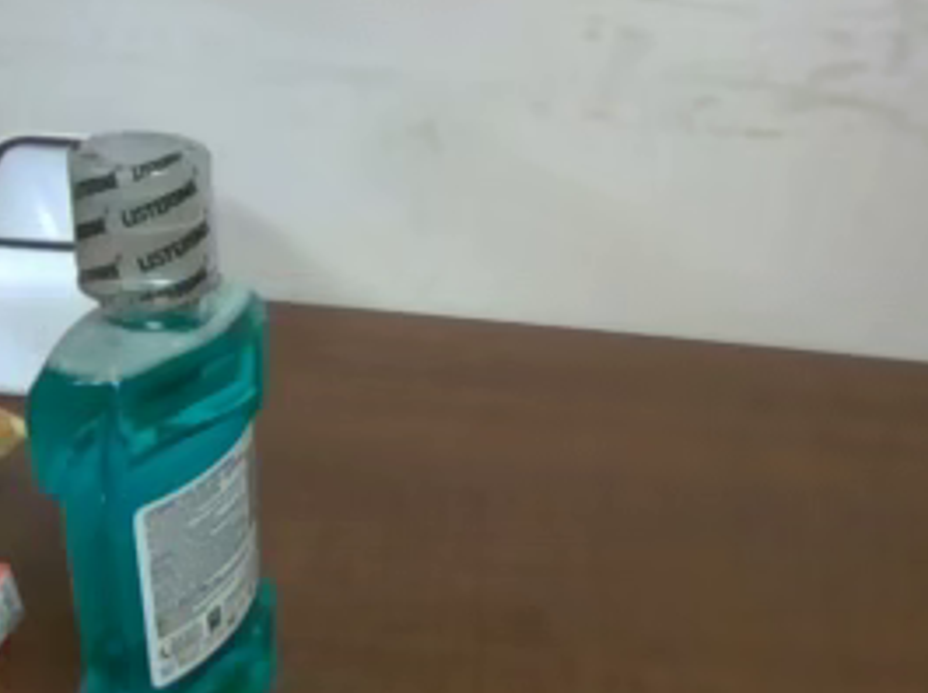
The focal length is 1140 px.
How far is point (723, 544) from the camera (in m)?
0.453
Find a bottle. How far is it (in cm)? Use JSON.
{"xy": [152, 379], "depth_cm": 26.2}
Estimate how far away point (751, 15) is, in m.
0.546
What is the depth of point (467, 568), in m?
0.427
